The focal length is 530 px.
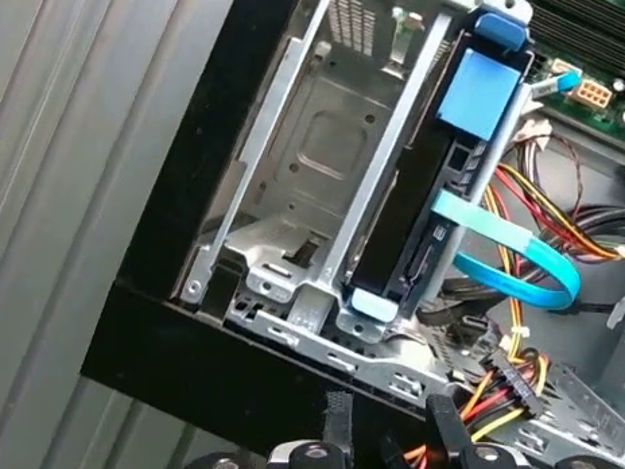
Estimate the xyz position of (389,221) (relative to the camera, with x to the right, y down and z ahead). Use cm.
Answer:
(2.8, -0.5, 18.9)

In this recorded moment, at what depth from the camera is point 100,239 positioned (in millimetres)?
363

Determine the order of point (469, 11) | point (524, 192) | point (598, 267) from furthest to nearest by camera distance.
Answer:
1. point (598, 267)
2. point (524, 192)
3. point (469, 11)

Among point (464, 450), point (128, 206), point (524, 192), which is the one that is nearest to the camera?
point (464, 450)

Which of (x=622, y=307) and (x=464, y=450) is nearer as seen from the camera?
(x=464, y=450)

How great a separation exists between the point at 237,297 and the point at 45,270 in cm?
23.7

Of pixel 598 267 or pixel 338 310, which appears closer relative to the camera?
pixel 338 310

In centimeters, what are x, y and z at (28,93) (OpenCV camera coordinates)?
(-18.5, -9.2, 35.7)

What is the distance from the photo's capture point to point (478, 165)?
19.0 cm

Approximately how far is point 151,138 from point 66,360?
16.1 centimetres

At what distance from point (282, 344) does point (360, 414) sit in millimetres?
35

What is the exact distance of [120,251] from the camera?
363 mm

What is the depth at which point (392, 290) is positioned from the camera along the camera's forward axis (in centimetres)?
19.3

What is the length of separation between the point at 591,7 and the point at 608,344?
0.689 ft

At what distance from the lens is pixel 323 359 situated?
7.15 inches

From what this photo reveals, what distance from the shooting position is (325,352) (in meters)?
0.18

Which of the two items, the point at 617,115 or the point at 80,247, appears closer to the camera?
the point at 617,115

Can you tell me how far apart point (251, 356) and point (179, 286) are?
0.110 ft

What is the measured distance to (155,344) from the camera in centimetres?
18.1

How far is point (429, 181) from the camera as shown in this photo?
7.37 inches

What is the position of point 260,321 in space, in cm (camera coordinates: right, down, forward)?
(-1.7, 2.9, 18.2)

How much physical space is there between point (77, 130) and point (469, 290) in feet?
0.88

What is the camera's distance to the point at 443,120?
7.13 inches
